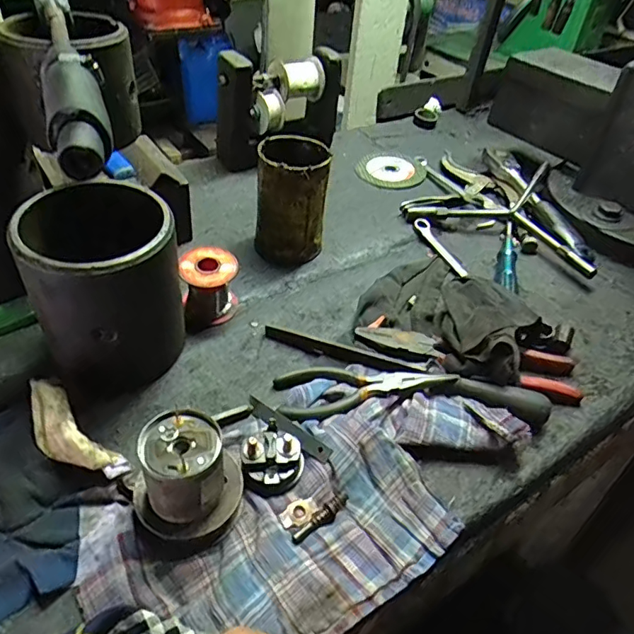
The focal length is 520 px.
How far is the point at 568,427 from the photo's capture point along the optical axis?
441 millimetres

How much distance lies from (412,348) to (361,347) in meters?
0.047

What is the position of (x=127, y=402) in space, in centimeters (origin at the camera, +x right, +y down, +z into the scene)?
(-15.5, 7.1, 42.7)

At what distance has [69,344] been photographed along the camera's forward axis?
0.387 meters

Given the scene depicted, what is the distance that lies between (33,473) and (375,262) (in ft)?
1.290

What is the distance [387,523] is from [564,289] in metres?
0.355

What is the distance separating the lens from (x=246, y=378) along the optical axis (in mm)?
460

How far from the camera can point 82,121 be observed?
252mm

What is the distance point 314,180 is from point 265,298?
0.128 meters

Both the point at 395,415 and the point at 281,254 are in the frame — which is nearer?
the point at 395,415

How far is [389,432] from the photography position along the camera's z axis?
418 millimetres

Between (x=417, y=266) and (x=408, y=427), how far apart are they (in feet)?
0.770

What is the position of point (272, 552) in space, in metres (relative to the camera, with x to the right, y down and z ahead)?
(-0.029, 0.157, 0.346)

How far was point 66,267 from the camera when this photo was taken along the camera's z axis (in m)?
0.336

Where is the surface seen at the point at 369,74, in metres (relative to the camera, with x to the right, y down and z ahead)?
(0.099, -0.455, 0.978)

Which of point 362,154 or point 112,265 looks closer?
point 112,265

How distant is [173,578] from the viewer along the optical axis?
1.081 ft

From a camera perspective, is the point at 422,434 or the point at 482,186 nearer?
the point at 422,434

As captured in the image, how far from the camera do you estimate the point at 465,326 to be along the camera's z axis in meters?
0.473

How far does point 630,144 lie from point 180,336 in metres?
0.561

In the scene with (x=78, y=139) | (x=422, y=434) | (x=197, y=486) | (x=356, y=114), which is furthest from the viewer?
(x=356, y=114)

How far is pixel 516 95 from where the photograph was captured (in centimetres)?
76.3

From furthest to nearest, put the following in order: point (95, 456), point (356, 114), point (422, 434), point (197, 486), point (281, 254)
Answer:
point (356, 114), point (281, 254), point (422, 434), point (95, 456), point (197, 486)
